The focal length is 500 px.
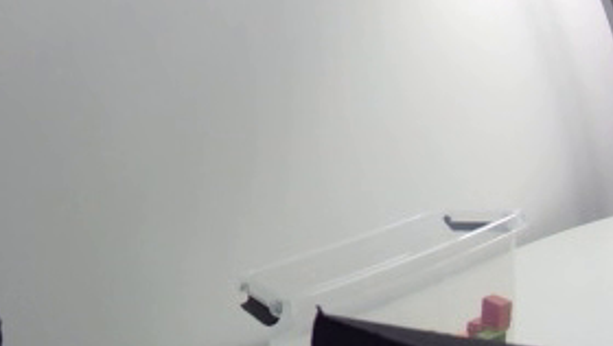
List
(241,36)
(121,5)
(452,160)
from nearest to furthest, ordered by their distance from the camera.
(121,5) < (241,36) < (452,160)

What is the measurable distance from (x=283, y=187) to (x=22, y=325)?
0.492 m

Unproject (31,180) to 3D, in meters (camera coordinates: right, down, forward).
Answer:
(-0.428, 0.009, 0.693)

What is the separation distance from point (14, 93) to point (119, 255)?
0.320 meters

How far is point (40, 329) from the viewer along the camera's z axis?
678mm

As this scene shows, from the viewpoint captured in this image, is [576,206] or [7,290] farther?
[576,206]

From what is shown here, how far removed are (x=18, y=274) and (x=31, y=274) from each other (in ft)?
0.072

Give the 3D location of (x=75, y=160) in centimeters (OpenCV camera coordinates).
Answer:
(-36.1, -2.1, 72.1)

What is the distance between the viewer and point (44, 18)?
717 millimetres

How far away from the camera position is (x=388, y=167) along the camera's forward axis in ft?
3.032

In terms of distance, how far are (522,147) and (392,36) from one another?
0.395m

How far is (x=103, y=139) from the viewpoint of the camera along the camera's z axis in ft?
2.431

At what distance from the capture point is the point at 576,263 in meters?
0.779

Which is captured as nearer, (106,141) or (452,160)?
(106,141)

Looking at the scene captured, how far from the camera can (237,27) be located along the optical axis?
839mm

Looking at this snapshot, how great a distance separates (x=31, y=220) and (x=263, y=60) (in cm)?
47.6

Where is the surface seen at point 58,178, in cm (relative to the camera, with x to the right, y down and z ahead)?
(-38.7, 0.7, 70.9)

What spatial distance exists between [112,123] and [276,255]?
0.350 metres

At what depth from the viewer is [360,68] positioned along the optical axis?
0.921 meters

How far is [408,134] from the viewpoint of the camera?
94.7 cm

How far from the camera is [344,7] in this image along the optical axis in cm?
92.3

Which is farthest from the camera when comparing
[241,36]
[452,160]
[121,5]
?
[452,160]
